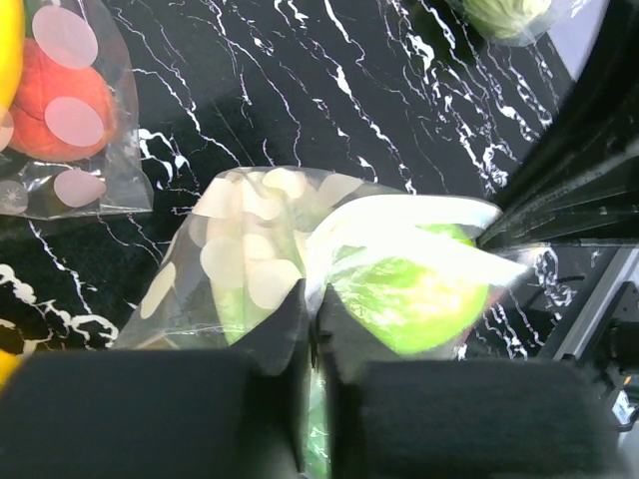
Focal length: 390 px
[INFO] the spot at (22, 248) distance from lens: 232 millimetres.
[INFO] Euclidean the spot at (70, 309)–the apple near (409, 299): 206 millimetres.
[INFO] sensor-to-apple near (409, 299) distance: 163 millimetres.
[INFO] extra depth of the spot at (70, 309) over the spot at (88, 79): 50 millimetres.
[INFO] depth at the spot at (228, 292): 174 millimetres.
